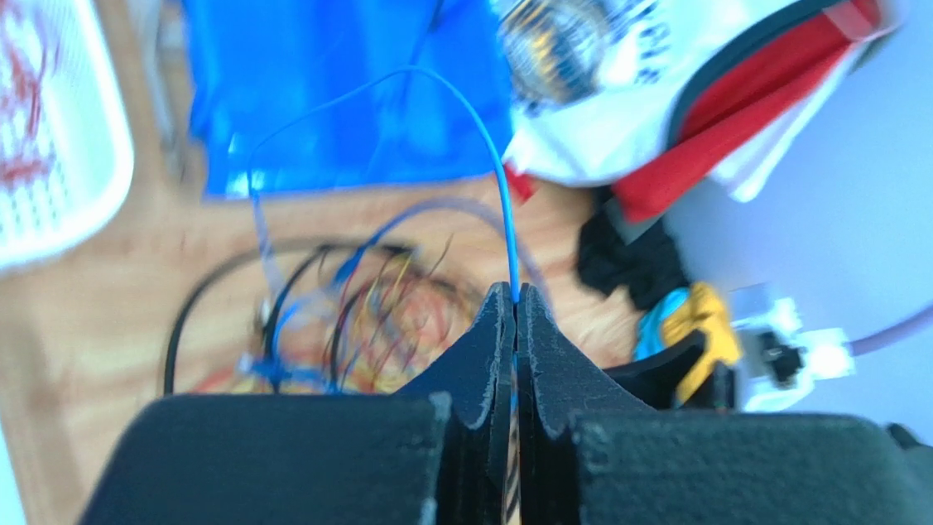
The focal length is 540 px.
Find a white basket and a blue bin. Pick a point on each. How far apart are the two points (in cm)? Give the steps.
White basket: at (42, 213), depth: about 41.6 cm
Blue bin: at (310, 0), depth: about 57.2 cm
Gap in the image plane: about 27.7 cm
Depth gap = 57.2 - 41.6 = 15.6 cm
Total distance = sqrt(gap in the image plane^2 + depth gap^2) = sqrt(27.7^2 + 15.6^2) = 31.8 cm
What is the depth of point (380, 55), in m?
0.51
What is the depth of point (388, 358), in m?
0.53
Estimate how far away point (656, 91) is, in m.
0.62
